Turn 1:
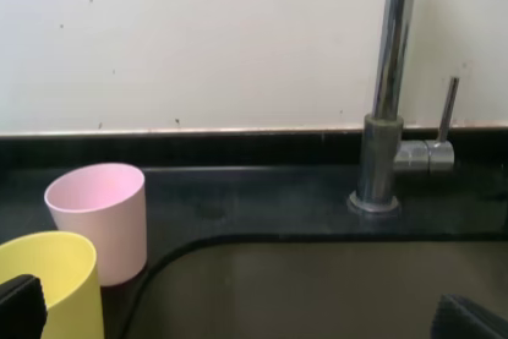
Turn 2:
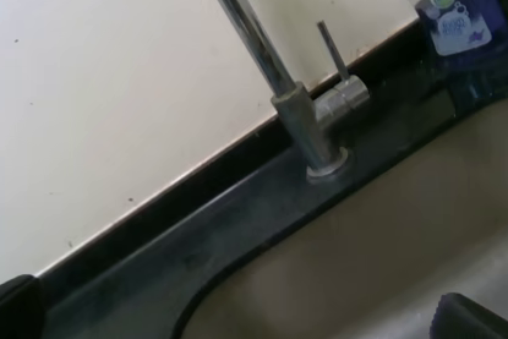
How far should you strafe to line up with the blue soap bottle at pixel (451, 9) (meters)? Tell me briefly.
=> Around 0.212 m right.
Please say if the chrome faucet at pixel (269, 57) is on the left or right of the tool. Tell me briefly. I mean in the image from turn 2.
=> From what I can see, right.
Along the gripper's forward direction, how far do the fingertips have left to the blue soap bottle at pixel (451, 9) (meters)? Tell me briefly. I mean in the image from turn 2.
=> About 0.373 m, forward only.
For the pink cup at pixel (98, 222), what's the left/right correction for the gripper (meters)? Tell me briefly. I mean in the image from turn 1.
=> Estimate: 0.104 m left.
